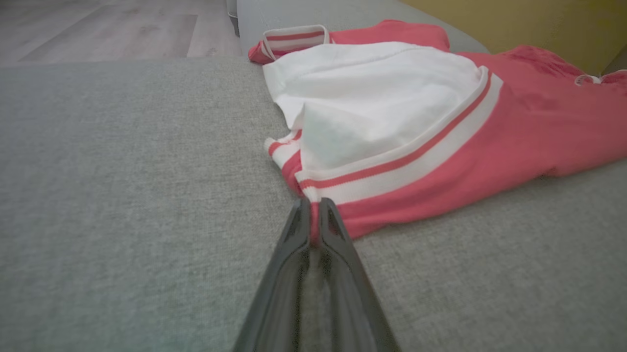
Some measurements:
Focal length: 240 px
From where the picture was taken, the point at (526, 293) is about 3 in away.
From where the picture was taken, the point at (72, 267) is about 3 in away.
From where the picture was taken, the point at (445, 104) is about 5 in away.
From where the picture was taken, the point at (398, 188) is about 4 in away.
